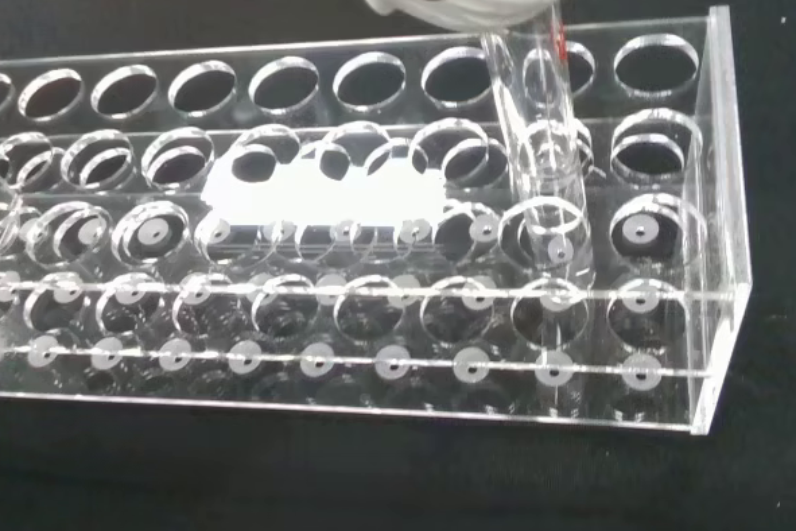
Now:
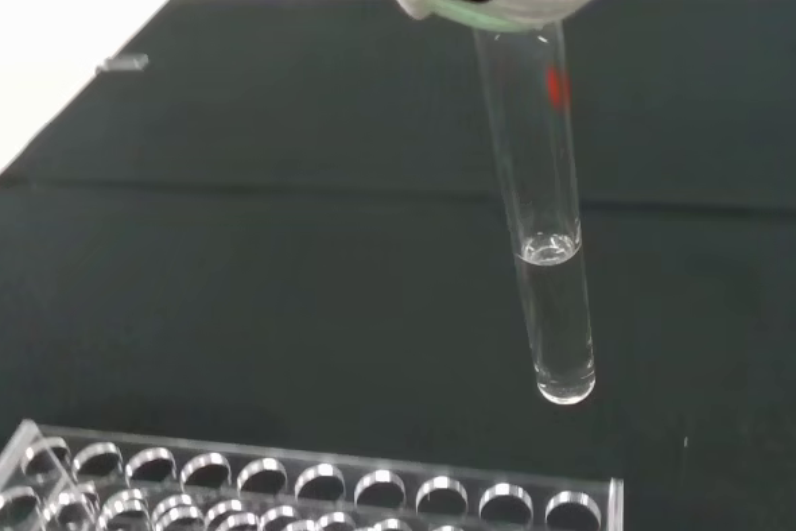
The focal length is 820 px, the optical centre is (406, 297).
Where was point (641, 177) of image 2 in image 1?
out of view
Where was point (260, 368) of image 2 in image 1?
[213, 15]
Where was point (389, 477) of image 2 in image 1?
[382, 59]
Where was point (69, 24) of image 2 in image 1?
out of view
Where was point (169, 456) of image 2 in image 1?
[76, 78]
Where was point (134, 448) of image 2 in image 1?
[29, 76]
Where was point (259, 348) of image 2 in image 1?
out of view
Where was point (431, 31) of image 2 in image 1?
out of view
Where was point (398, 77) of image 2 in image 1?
out of view
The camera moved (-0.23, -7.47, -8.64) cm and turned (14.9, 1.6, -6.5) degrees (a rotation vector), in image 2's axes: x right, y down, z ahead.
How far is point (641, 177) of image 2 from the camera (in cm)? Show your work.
In image 1: out of view, so can't triangulate
Estimated depth: about 54.6 cm
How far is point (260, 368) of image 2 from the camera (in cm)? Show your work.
In image 1: (213, 15)
Lens distortion: small
With the camera's turn undone = (213, 15) rotated by (-14.9, -1.6, 6.5) degrees = (220, 217)
Parallax in y = 217 - 368 = -151 px
Pixels from centre = 217 - 297 = -80 px
Depth = (focal length * move down - pixels from centre * move ahead) / parallax = (820 * (-7.47) - (-80) * (-8.64)) / (-151) = (-6125.4 - 691.2) / (-151) = -6816.6 / (-151) = 45.1 cm
